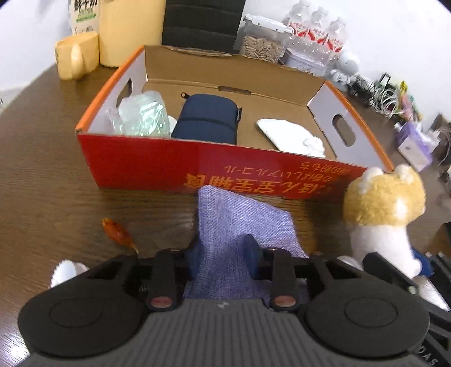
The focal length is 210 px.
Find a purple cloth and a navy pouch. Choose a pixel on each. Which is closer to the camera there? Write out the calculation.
Purple cloth: pixel (229, 216), depth ≈ 16.7 cm
Navy pouch: pixel (209, 117), depth ≈ 22.5 cm
Depths: 16.7 < 22.5
Closer: purple cloth
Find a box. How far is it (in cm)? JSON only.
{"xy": [267, 89], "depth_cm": 33.4}
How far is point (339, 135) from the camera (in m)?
0.290
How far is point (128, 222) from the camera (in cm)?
17.0
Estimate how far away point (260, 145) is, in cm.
26.7
